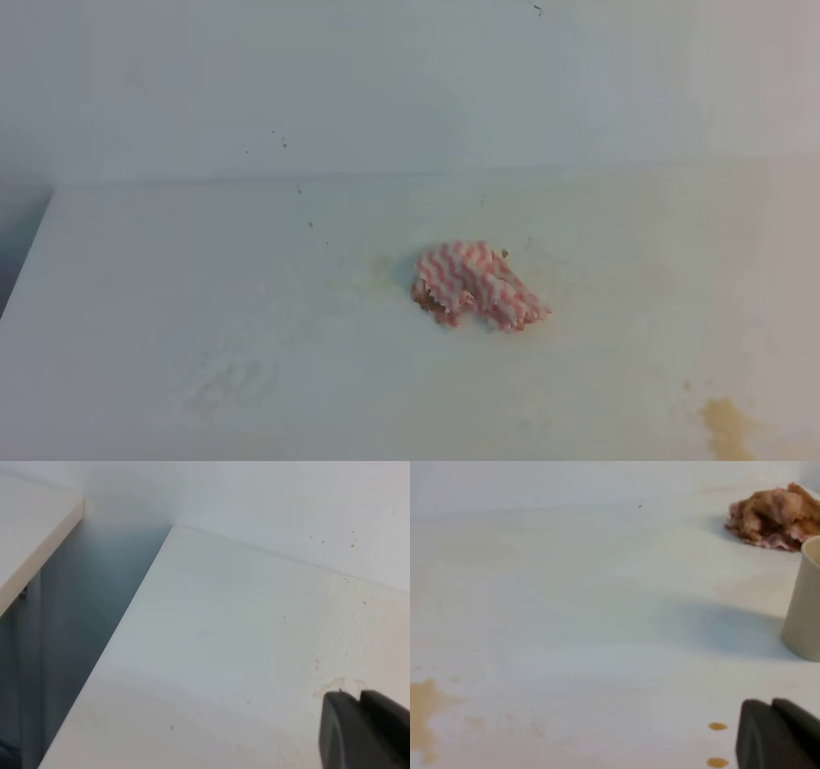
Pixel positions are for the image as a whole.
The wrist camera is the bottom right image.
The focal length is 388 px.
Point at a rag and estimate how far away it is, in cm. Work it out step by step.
Location: (775, 517)
Opposite edges: (769, 548), (778, 487)
Size in the image = √((778 − 769)² + (548 − 487)²) = 62 px
Actual size ≈ 7.5 cm
Depth = focal length × actual size ÷ size in the image = 388 × 7.5 ÷ 62 = 46.9 cm
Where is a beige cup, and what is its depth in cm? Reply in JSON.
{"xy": [806, 599], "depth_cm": 32.9}
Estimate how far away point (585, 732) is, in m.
0.29
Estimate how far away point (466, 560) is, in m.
0.45
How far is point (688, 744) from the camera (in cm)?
28.3
